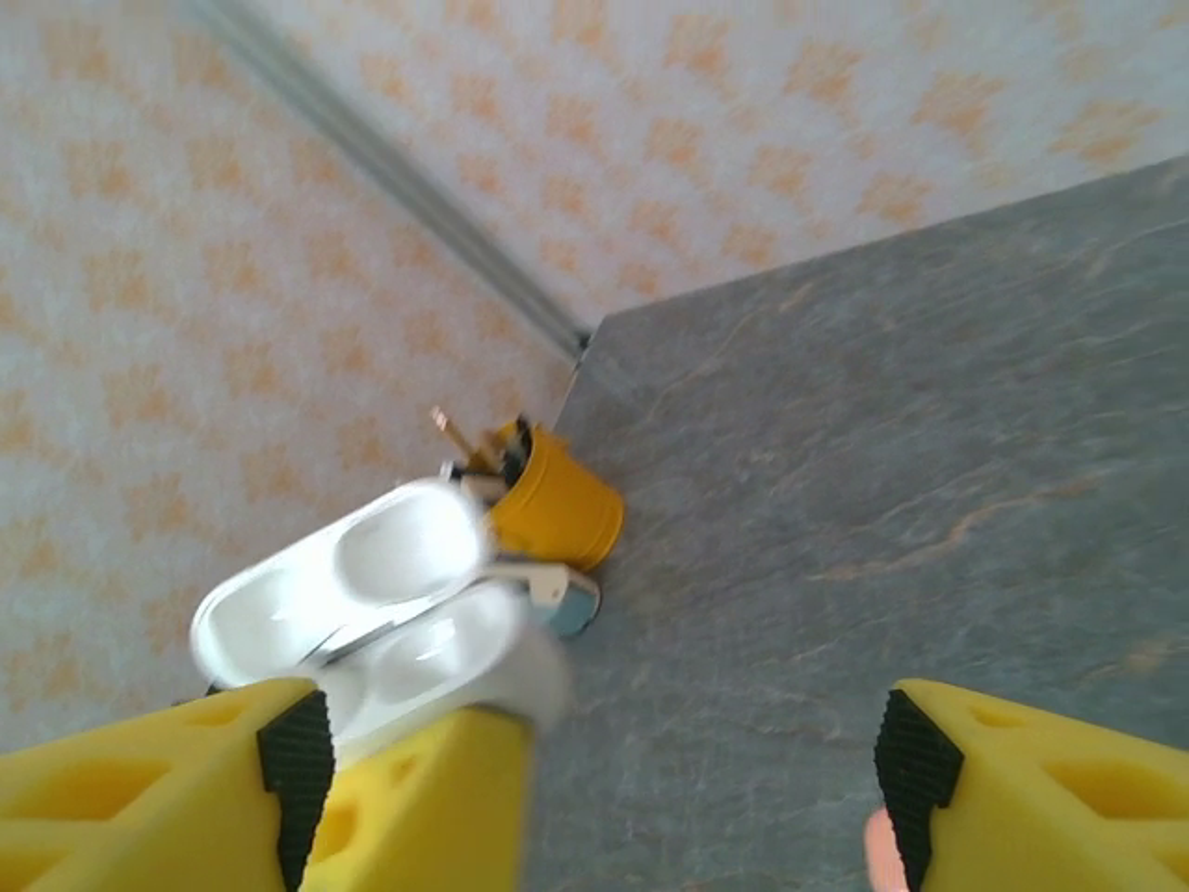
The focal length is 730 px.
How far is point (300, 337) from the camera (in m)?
0.698
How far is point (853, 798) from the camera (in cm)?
38.8
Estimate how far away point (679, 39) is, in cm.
53.9
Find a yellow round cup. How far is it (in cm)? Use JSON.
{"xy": [560, 515], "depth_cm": 59.5}
